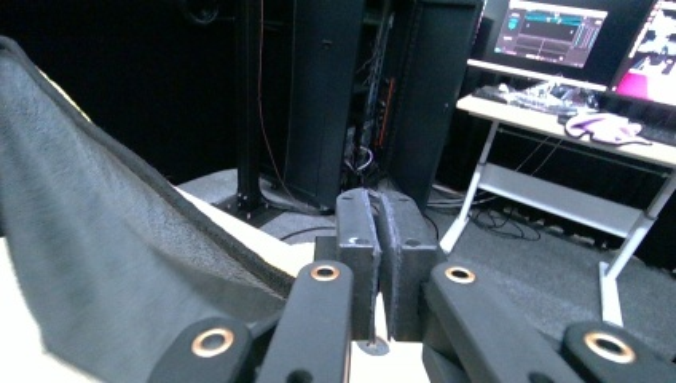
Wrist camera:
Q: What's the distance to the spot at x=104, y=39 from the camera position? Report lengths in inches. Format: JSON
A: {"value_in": 46.7}
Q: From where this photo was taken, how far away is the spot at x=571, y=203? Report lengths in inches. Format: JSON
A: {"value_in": 70.6}
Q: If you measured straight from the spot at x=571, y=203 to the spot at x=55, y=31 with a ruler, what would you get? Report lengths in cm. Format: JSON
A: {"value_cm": 228.6}
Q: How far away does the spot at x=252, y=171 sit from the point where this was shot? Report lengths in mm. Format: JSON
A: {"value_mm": 1658}
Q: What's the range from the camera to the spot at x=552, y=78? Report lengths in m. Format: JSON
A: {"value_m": 1.591}
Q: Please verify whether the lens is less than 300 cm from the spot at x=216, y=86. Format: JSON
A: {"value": true}
